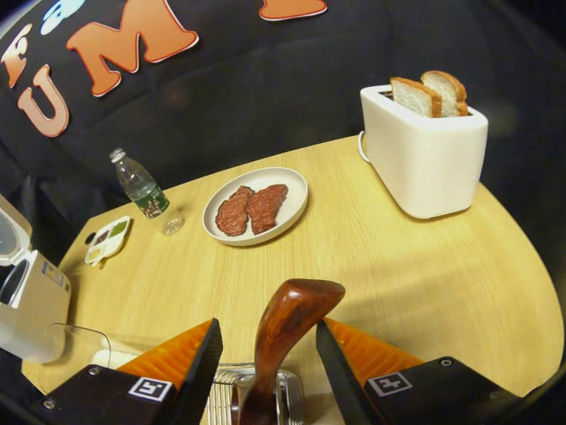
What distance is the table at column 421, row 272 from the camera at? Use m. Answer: Approximately 0.255 m.
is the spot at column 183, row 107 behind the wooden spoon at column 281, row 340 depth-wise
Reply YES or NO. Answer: YES
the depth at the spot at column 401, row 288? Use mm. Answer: It's 249 mm away.
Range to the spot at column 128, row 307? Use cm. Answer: 35.0 cm from the camera.
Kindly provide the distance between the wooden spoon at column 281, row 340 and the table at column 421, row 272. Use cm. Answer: It comes to 22.3 cm.
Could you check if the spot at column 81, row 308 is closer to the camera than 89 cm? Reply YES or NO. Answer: YES
